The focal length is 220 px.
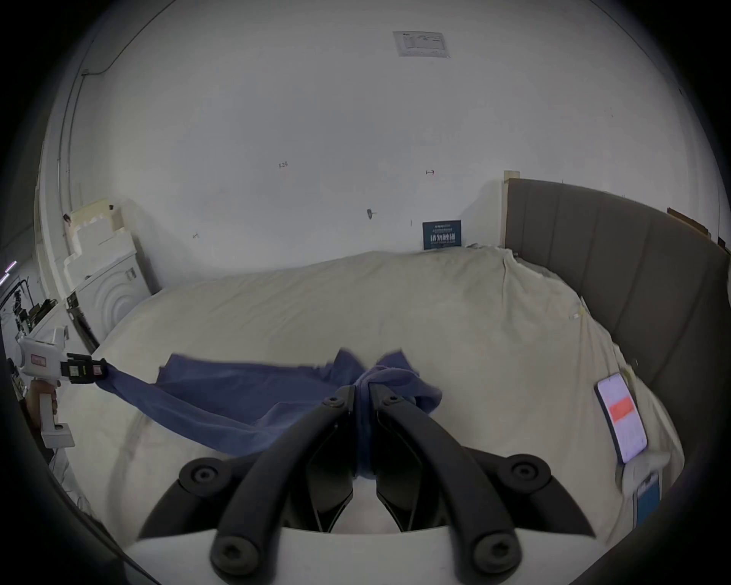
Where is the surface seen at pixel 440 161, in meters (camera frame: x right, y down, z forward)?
(0.308, -0.543, 0.751)

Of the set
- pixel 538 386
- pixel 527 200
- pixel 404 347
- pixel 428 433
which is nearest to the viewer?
pixel 428 433

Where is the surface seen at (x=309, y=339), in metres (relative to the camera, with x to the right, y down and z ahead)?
(-0.126, 0.104, 0.463)

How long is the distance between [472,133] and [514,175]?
9.88 inches

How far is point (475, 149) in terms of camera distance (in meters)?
0.704

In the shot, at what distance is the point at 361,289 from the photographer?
0.638 meters

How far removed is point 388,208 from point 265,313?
0.634 m

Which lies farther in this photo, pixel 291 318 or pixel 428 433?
pixel 291 318

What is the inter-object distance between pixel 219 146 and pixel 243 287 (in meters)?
0.713

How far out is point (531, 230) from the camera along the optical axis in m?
0.572

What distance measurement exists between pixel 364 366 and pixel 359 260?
22.18 inches

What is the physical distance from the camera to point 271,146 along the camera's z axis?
0.741 m

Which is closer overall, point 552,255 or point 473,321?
point 473,321

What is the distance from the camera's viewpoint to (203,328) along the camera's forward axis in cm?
55.3

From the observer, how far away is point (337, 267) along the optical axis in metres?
0.842

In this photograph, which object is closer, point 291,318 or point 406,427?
point 406,427

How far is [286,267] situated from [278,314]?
0.501 metres

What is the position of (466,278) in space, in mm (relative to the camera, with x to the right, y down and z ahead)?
(297, -44, 594)

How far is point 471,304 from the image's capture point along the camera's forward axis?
1.573ft

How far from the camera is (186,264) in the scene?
103.8 cm

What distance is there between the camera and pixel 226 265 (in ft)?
3.372

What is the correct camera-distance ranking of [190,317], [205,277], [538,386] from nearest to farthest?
[538,386]
[190,317]
[205,277]

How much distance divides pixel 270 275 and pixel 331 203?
0.409m
